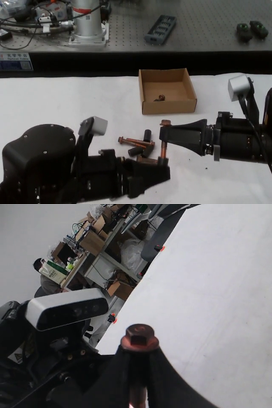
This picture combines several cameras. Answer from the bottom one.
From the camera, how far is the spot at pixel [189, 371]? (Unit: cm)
33.6 cm
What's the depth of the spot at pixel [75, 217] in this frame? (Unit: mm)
3249 mm
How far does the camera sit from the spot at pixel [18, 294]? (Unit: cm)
323.6 cm
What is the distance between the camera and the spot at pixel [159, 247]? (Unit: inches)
27.7 in
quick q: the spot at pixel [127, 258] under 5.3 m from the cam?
yes
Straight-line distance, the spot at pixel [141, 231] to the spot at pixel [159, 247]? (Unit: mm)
1729 mm
